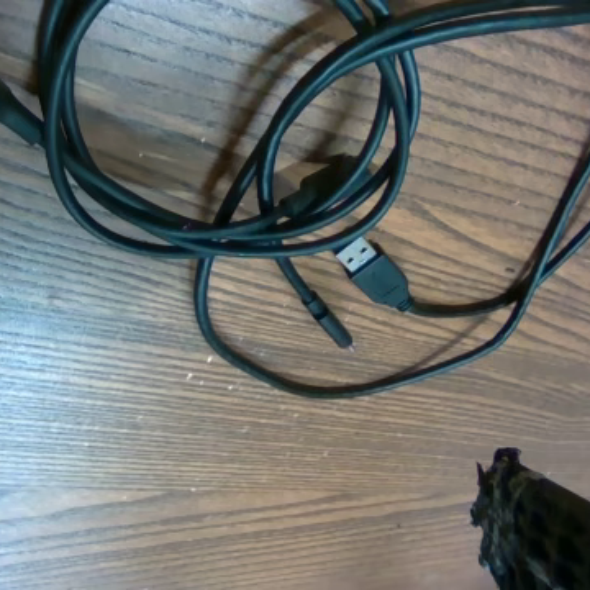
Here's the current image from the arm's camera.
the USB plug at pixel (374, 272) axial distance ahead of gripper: 0.112 m
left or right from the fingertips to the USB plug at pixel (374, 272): right
